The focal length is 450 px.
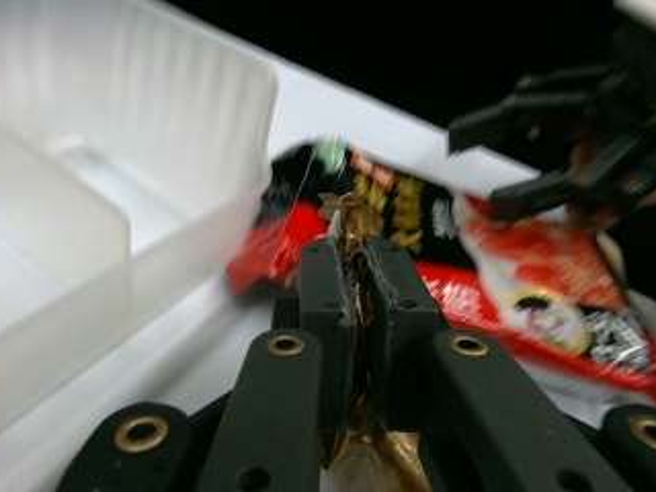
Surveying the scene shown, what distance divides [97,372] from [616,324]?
0.233m

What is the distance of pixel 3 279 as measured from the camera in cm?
17.8

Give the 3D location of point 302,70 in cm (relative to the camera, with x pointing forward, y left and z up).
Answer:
(45.4, 2.7, 18.0)

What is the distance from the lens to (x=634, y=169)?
0.783 ft

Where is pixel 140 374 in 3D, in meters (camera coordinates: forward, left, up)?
(0.168, 0.073, -0.050)

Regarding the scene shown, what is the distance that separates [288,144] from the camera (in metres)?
0.336

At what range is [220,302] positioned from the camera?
0.206 m

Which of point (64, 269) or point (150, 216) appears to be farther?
point (150, 216)

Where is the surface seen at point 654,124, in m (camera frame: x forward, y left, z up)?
(0.243, -0.174, 0.065)

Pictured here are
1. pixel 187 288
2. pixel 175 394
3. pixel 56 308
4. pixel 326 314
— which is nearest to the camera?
pixel 326 314

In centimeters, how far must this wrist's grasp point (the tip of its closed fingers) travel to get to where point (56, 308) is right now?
8.3

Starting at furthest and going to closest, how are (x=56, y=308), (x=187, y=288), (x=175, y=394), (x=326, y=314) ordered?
(x=187, y=288), (x=175, y=394), (x=56, y=308), (x=326, y=314)

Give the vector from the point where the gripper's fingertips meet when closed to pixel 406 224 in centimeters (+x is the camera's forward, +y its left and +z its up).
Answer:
(14.5, -3.9, 1.9)

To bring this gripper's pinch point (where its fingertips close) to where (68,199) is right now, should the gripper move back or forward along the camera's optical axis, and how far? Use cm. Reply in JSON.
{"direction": "forward", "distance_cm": 3.6}

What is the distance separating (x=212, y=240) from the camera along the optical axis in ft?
0.608

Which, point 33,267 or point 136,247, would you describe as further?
point 136,247

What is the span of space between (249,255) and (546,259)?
0.159m

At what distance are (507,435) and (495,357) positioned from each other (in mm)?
17

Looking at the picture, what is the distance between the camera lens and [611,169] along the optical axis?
23.6 cm

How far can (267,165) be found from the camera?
203 millimetres

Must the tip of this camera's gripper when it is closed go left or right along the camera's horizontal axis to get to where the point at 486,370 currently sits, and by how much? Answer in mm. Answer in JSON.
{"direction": "right", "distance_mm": 18}

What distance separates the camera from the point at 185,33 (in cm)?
20.3

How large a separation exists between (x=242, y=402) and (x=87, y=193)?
0.115 meters

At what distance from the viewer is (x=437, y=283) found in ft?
0.727

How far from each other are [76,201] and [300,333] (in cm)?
11.4

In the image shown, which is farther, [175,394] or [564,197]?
[564,197]

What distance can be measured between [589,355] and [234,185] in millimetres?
186
